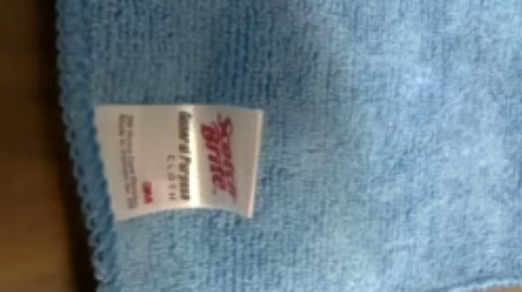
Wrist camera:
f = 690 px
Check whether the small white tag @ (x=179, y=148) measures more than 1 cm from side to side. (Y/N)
Y
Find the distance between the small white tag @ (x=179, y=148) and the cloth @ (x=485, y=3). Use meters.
0.095 m
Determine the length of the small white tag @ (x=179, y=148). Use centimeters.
2.8 cm
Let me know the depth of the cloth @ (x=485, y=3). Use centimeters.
17.7 cm
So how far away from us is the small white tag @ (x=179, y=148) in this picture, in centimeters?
13.5 cm
